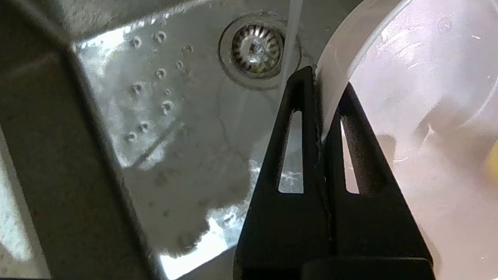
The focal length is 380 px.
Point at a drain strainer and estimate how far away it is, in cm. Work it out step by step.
Location: (252, 37)
Endpoints: (219, 47), (283, 52)
Span in pixels = sqrt((283 - 219)^2 + (52 - 47)^2) = 64 px
True span: about 9.3 cm
Depth = focal length * true span / span in pixels = 380 * 9.3 / 64 = 55.2 cm
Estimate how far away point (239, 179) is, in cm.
48.2
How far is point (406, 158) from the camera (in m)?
0.203
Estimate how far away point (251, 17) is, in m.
0.555
